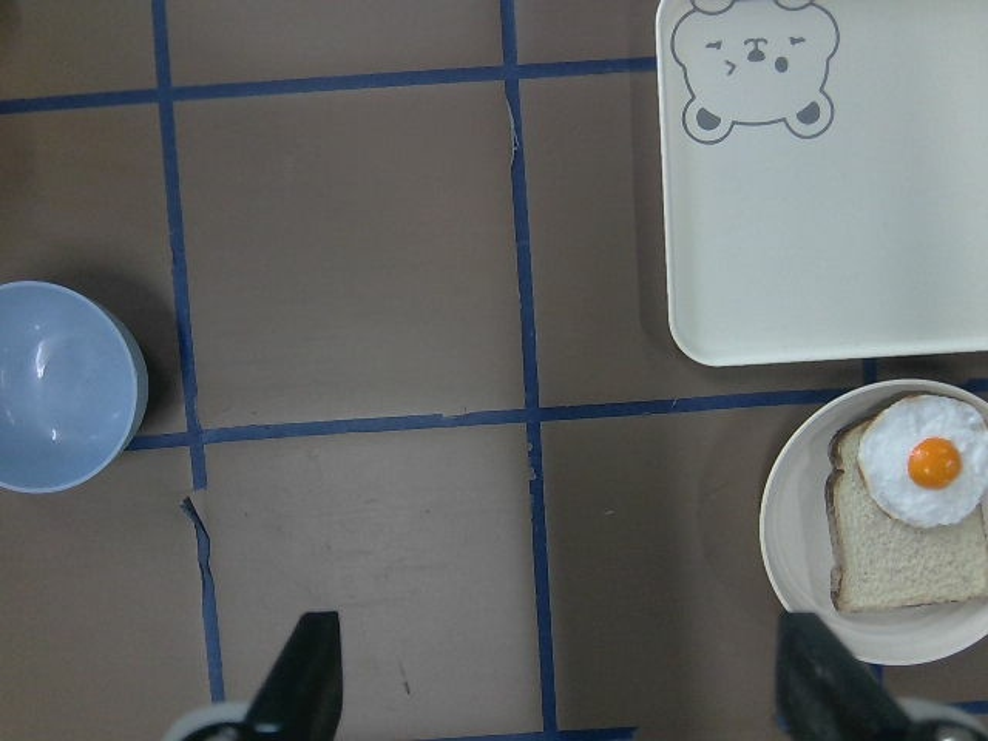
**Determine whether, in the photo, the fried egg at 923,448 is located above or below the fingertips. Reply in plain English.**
In the photo, the fried egg at 923,448 is above the fingertips.

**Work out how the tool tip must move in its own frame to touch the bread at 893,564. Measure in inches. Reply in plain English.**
The fingertips will meet the bread at 893,564 after a gripper-frame move of 10 in right, 4 in down and 13 in forward.

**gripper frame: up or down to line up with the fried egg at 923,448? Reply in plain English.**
In the tool frame, the vertical direction toward the fried egg at 923,448 is down.

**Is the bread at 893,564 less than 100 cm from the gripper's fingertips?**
yes

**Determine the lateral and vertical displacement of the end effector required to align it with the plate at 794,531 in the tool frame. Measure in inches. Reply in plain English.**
The sideways and vertical offset from the gripper's axis to the plate at 794,531 is 8 in right and 4 in down.

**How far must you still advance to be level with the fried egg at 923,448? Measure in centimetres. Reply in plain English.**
Along the tool axis, the fried egg at 923,448 sits beyond the tool tip by 32 cm.

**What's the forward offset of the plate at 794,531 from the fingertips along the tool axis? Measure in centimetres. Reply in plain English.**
Projected onto the approach axis, the distance from the fingertips to the plate at 794,531 comes to 34 cm.

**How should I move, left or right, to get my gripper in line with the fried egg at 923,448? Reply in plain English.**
In the photo, the fried egg at 923,448 is found to the right of the gripper.

